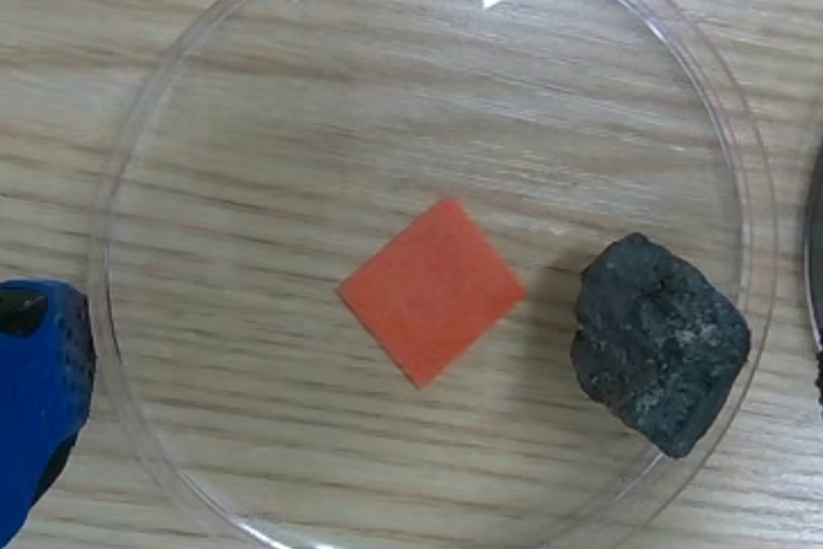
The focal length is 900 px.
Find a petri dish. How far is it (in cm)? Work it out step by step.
Pixel: (409, 64)
Edges: (90, 263), (773, 263)
Span in pixels = 773 − 90 = 683 px
Physical span ≈ 10.1 cm
Depth = focal length × physical span ÷ span in pixels = 900 × 10.1 ÷ 683 = 13.3 cm
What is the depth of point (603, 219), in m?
0.132
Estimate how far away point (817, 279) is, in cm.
13.7
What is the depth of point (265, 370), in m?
0.129
